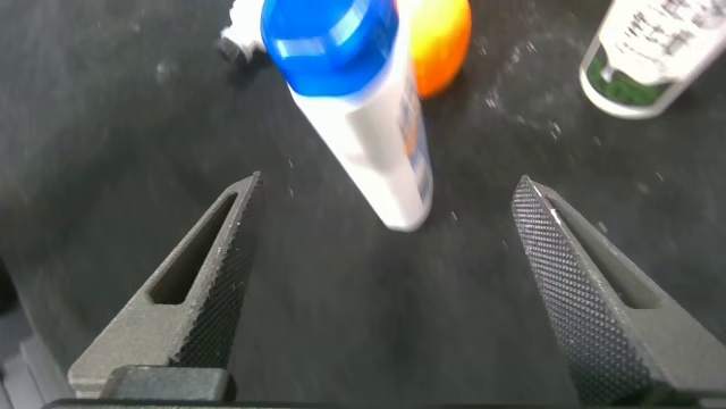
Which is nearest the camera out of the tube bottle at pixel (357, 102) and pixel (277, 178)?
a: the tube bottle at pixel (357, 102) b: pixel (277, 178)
a

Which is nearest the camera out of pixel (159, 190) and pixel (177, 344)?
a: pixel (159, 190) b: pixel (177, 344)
b

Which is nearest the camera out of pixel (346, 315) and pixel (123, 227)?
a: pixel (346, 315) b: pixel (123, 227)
a

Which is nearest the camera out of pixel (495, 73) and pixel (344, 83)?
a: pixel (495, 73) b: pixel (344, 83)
b

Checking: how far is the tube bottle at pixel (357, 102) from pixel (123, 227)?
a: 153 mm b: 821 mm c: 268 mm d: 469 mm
c

